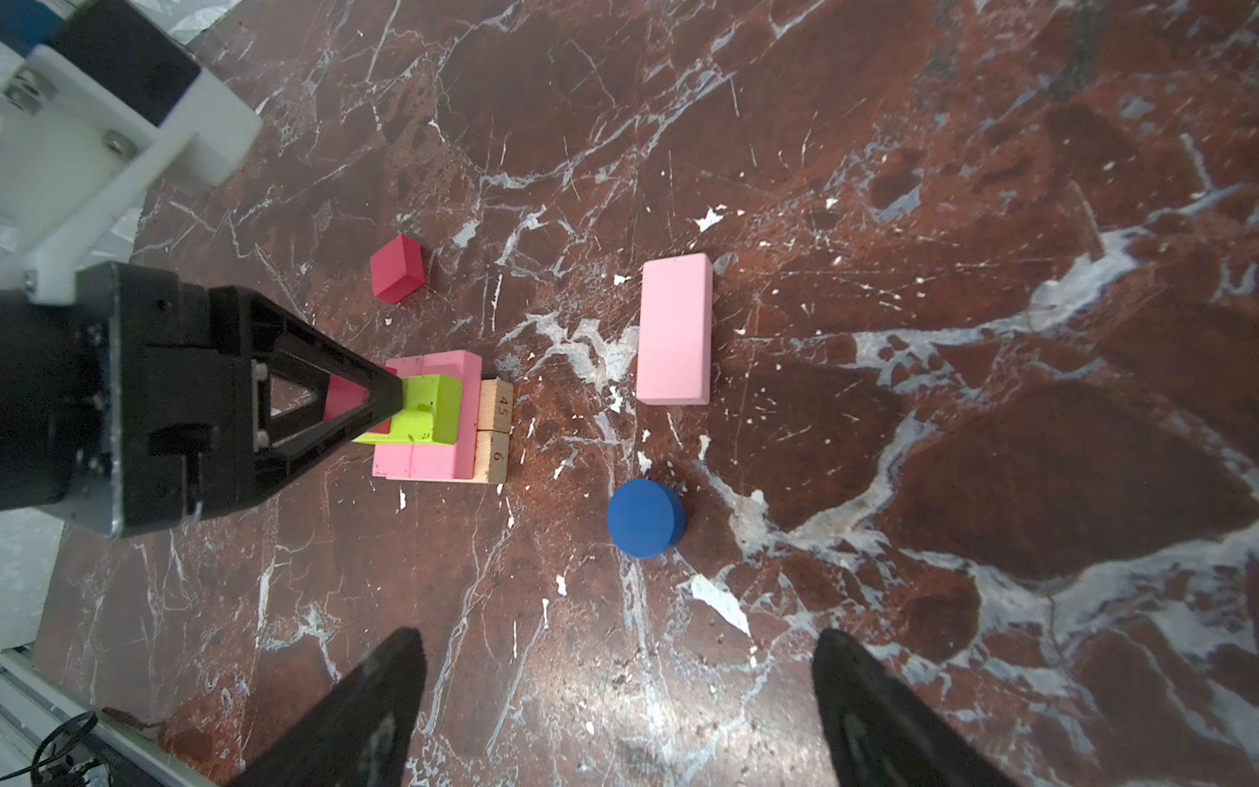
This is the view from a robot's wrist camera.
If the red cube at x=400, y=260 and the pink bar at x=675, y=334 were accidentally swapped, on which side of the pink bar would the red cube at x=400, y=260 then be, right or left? right
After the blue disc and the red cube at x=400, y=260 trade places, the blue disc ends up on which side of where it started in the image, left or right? left
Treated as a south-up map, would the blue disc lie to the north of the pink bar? yes
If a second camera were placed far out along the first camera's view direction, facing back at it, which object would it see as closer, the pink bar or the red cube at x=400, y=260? the red cube
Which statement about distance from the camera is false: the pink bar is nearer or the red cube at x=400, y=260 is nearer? the red cube is nearer
